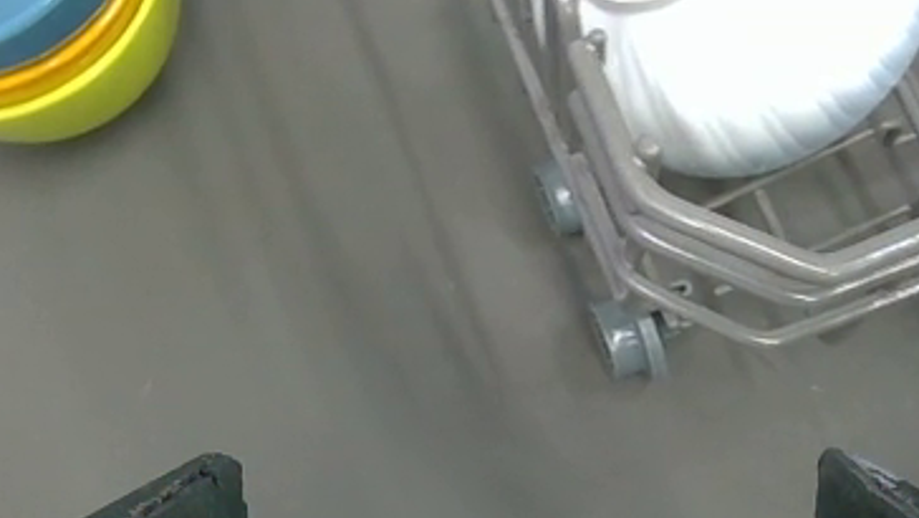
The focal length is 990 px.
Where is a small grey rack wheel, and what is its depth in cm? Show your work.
Location: (632, 337)
Endpoints: (598, 347), (660, 335)
Size in pixels = sqrt((660 - 598)**2 + (347 - 335)**2) = 63 px
Real size ~ 2.0 cm
Depth = focal length * real size / size in pixels = 990 * 2.0 / 63 = 31.4 cm
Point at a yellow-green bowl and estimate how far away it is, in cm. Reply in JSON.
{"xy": [114, 82], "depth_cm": 32.1}
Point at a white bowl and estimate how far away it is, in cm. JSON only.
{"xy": [748, 69], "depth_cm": 24.5}
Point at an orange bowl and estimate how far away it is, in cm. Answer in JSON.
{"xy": [3, 89], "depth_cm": 29.3}
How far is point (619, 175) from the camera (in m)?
0.182
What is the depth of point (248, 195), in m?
0.358
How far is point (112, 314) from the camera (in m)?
0.351
